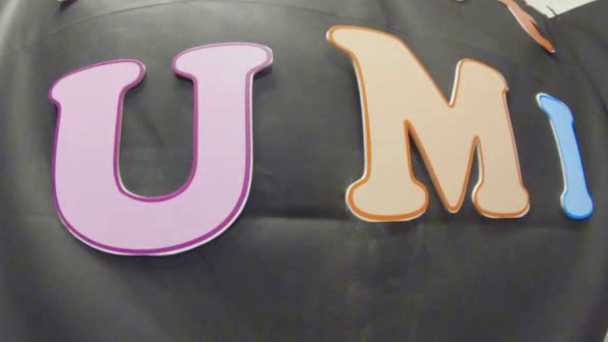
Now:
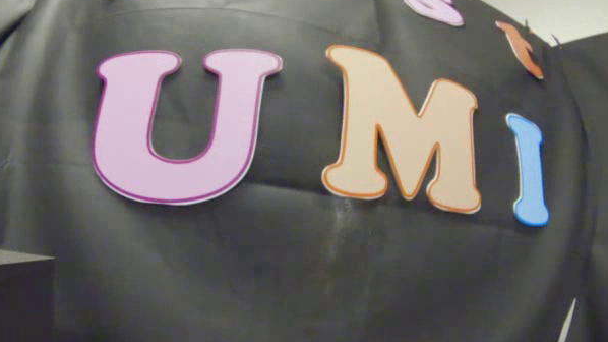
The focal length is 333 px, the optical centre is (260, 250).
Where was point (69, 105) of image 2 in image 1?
[25, 141]
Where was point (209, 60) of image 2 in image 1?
[180, 62]
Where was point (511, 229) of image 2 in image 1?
[560, 227]
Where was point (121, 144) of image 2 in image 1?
[85, 182]
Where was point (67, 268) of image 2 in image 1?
[45, 339]
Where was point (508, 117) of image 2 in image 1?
[539, 97]
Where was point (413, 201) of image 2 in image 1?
[458, 213]
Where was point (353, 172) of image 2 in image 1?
[384, 187]
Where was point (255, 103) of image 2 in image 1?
[245, 109]
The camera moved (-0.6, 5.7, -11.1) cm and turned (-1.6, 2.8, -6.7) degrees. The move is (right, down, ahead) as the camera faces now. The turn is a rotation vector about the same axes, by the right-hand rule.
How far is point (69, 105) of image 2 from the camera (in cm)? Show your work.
Match in image 1: (25, 141)
Lens distortion: too large to triangulate
Estimated depth: about 45.6 cm
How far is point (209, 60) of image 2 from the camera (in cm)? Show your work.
Match in image 1: (180, 62)
Lens distortion: too large to triangulate
Estimated depth: about 46.2 cm
